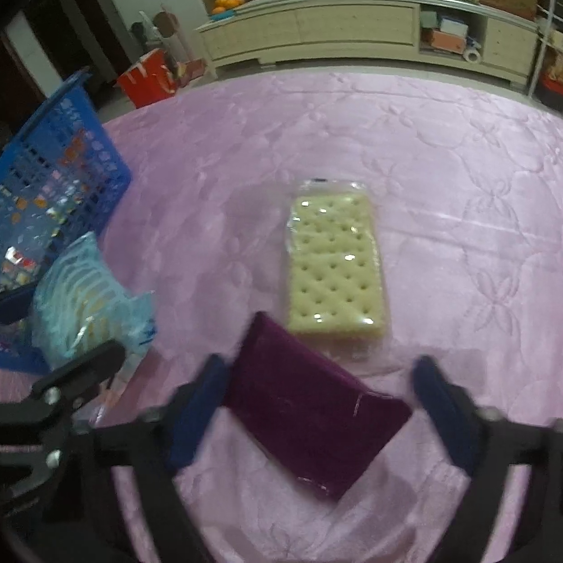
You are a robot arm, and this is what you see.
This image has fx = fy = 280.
If your eyes travel down the frame, which of the cracker pack or the purple packet at <315, 423> is the final one they meet?
Answer: The purple packet
If you pan a magnifier downward starting at the photo's top edge, which of the purple packet at <315, 423> or the cracker pack does it pass over first?
Answer: The cracker pack
